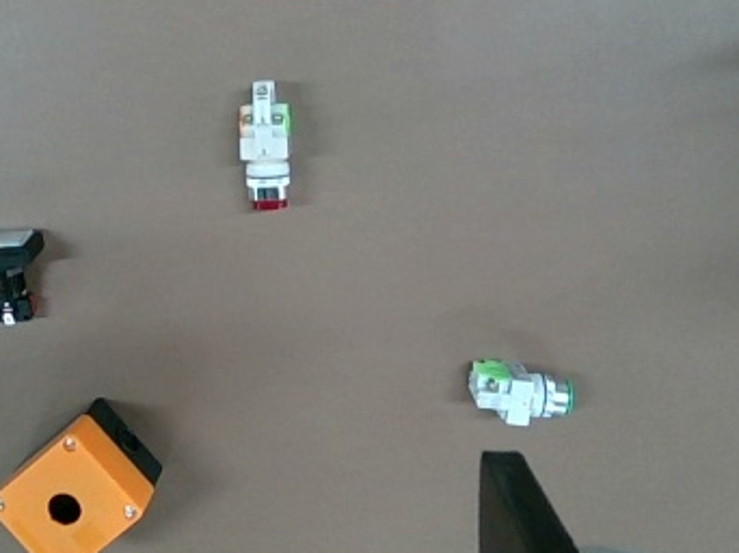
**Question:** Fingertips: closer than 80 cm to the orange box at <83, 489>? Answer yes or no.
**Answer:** yes

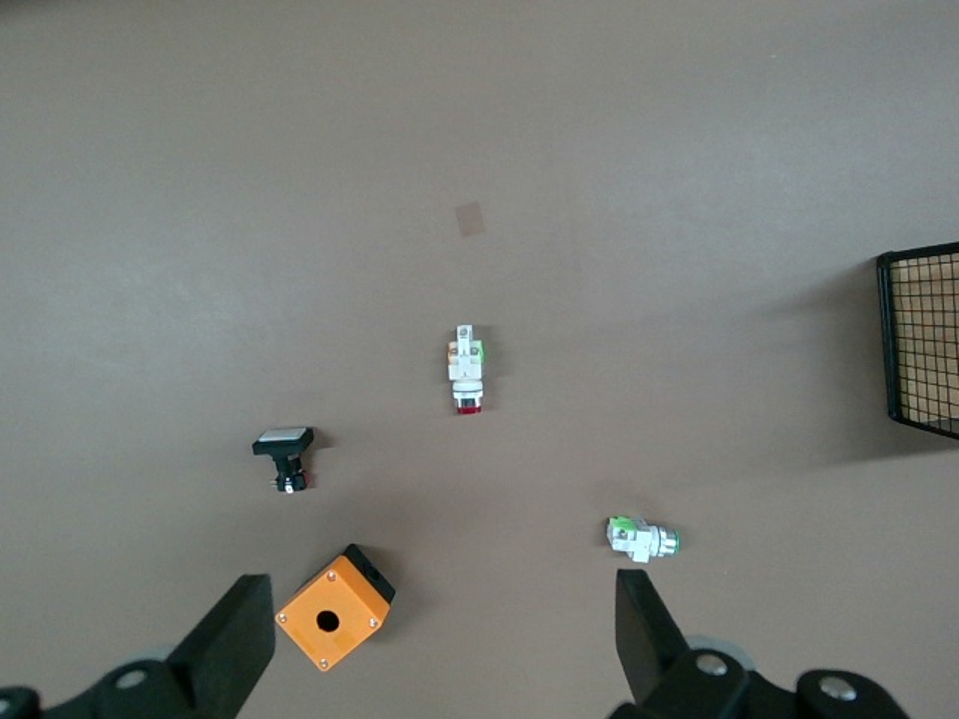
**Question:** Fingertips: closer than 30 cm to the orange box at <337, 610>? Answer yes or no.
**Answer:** no

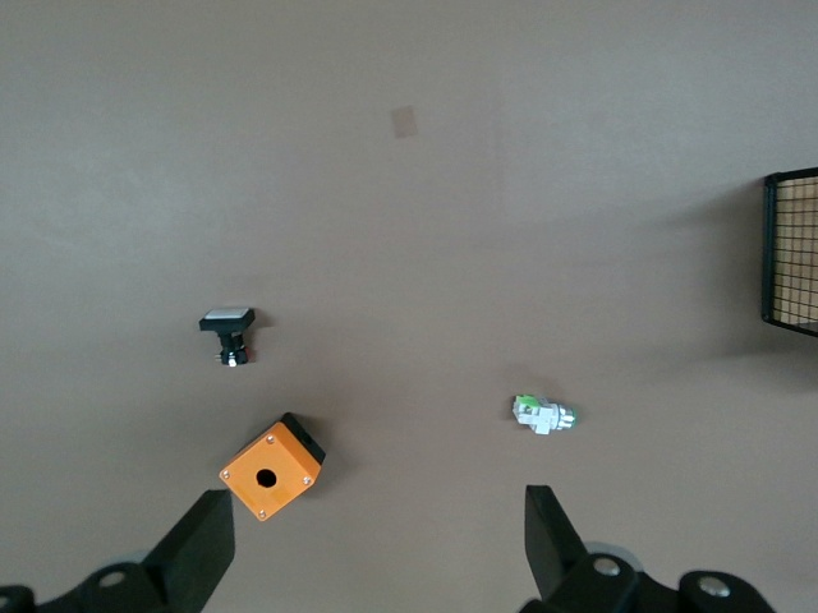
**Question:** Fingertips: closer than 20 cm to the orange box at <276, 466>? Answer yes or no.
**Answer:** no

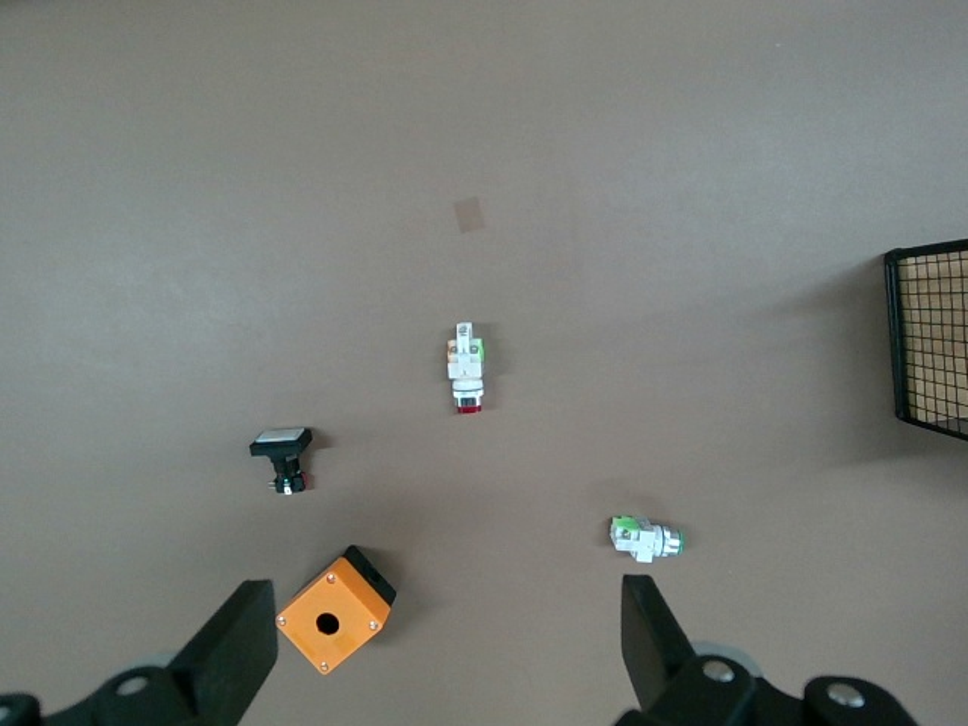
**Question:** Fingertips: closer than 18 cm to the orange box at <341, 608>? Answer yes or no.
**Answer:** no

